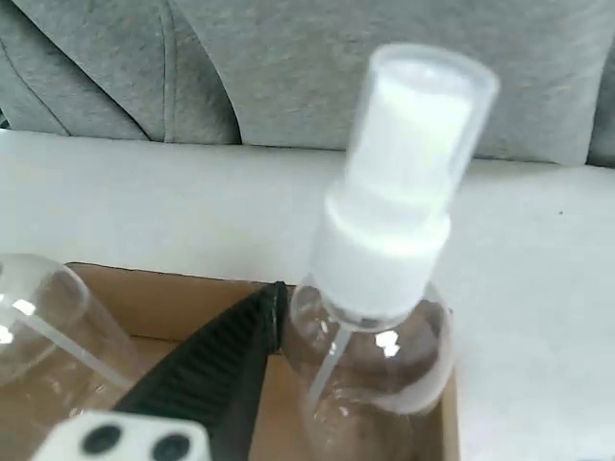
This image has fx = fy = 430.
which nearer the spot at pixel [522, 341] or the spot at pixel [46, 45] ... The spot at pixel [522, 341].
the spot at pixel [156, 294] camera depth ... 0.160 m.
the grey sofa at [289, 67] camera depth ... 0.180 m.
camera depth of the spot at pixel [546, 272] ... 0.205 m.
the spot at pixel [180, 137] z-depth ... 0.275 m.
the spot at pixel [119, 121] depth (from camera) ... 0.273 m.
